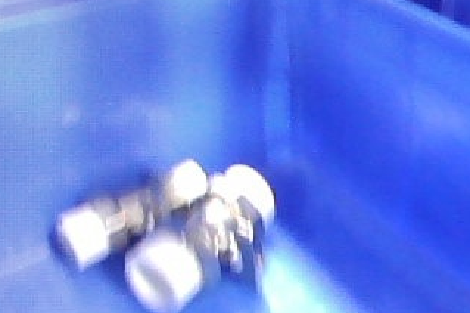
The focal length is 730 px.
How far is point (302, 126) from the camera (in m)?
0.544
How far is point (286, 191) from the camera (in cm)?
52.9
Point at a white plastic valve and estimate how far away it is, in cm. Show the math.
Position in the image: (164, 267)
Edges: (135, 296), (191, 250)
Span in pixels = sqrt((191 - 135)^2 + (296 - 250)^2) = 72 px
True span ≈ 4.2 cm
Distance from the camera = focal length * true span / span in pixels = 730 * 4.2 / 72 = 42.6 cm
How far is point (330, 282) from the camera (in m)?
0.446
